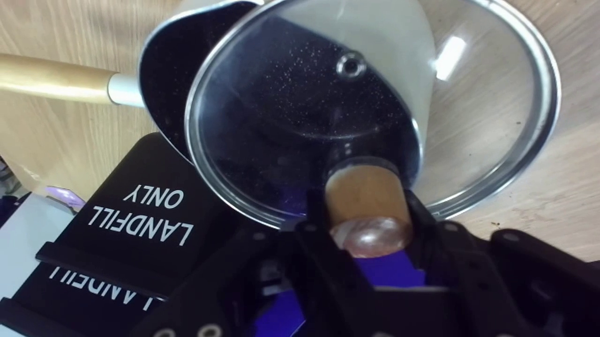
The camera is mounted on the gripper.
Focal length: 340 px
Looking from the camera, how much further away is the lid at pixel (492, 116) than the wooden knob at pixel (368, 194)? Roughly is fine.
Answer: Around 9 centimeters deeper.
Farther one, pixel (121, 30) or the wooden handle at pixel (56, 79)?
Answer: It's pixel (121, 30).
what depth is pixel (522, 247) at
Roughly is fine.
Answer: Somewhere near 11 centimeters.
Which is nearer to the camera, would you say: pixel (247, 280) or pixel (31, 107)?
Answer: That would be pixel (247, 280).
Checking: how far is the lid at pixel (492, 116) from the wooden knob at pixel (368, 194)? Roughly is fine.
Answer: It's about 14 centimeters.
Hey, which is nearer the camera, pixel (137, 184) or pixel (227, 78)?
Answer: The nearer one is pixel (227, 78).
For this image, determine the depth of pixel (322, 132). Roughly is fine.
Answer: Approximately 17 centimeters.
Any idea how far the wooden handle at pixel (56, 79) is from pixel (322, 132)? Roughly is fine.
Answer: 19 centimeters
